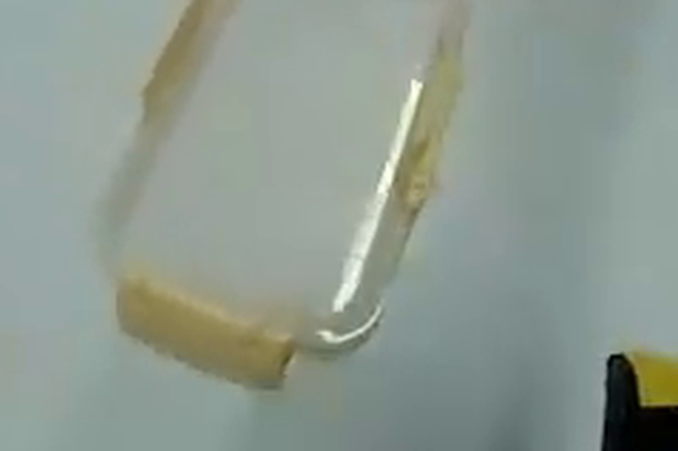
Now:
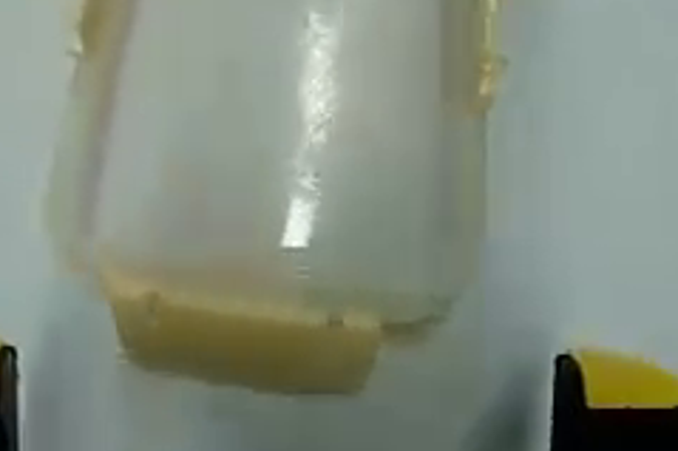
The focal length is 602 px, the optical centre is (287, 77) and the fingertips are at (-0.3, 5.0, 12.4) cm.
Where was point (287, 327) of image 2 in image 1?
[226, 328]
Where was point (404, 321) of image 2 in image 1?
[309, 342]
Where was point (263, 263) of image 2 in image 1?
[225, 279]
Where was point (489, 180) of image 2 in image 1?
[404, 259]
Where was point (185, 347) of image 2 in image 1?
[155, 328]
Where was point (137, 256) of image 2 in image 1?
[144, 261]
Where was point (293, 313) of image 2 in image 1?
[232, 318]
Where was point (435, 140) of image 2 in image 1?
[377, 220]
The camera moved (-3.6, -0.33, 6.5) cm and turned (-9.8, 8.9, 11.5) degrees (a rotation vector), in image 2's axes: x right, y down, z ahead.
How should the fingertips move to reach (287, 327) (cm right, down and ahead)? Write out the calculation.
In image 1: (226, 328)
Lens distortion: significant, but it mostly cancels in the depth
Corrected for the turn = (226, 328) rotated by (9.8, -8.9, -11.5) degrees = (176, 234)
Parallax in x = 176 - 287 = -111 px
Pixels from centre = 176 - 287 = -111 px
Depth = (focal length * move right - pixels from centre * move ahead) / parallax = (602 * (-3.6) - (-111) * 6.5) / (-111) = (-2167.2 - (-721.5)) / (-111) = -1445.7 / (-111) = 13.0 cm
Right of the camera ≈ 0.0 cm
Down from the camera ≈ 5.8 cm
From the fingertips = (right, down, depth) - fingertips = (0.0, 5.8, 13.0) - (-0.3, 5.0, 12.4) = (0.3, 0.8, 0.6) cm
Between the fingers? maybe
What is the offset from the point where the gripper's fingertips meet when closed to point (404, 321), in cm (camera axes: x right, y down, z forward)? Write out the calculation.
In image 1: (309, 342)
Lens distortion: significant, but it mostly cancels in the depth
Corrected for the turn = (309, 342) rotated by (9.8, -8.9, -11.5) degrees = (257, 227)
Parallax in x = 257 - 404 = -147 px
Pixels from centre = 257 - 287 = -30 px
Depth = (focal length * move right - pixels from centre * move ahead) / parallax = (602 * (-3.6) - (-30) * 6.5) / (-147) = (-2167.2 - (-195)) / (-147) = -1972.2 / (-147) = 13.4 cm
Right of the camera ≈ 2.8 cm
Down from the camera ≈ 5.9 cm
From the fingertips = (right, down, depth) - fingertips = (2.8, 5.9, 13.4) - (-0.3, 5.0, 12.4) = (3.1, 0.9, 1.0) cm
Between the fingers? maybe
